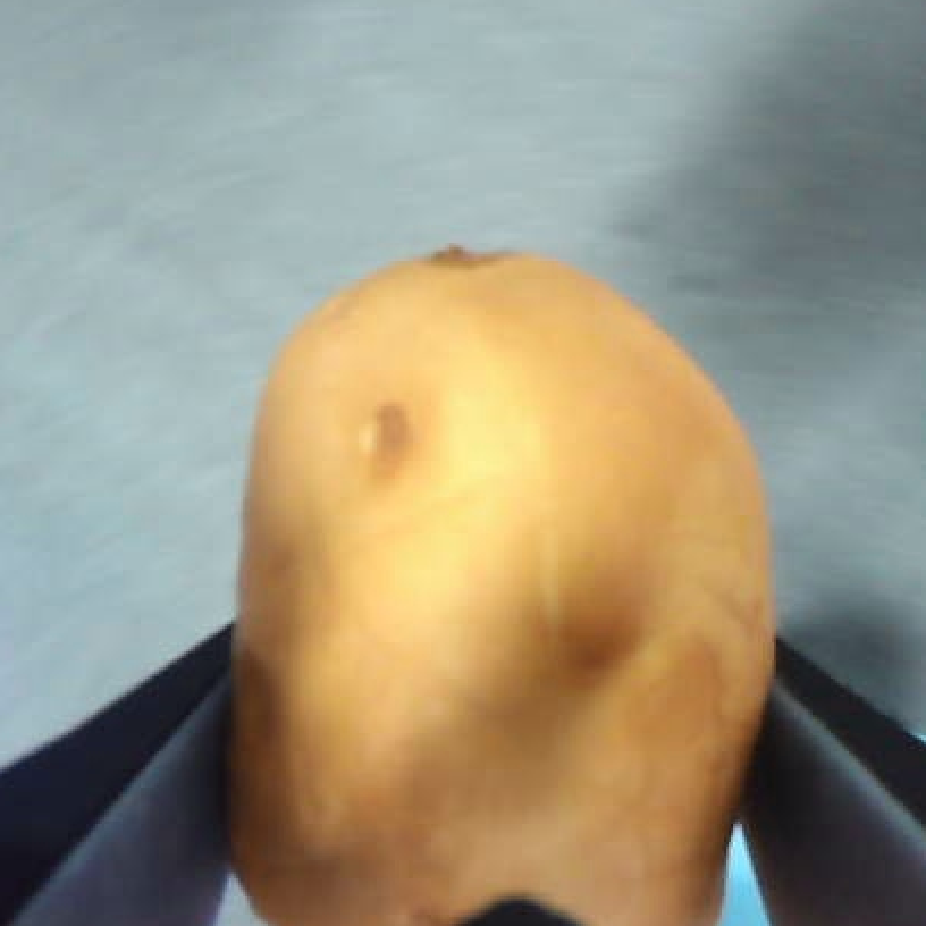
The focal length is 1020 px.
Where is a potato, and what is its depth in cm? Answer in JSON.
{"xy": [500, 623], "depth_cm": 8.5}
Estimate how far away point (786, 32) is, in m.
0.300
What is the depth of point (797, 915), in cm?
10.6
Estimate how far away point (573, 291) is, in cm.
10.1
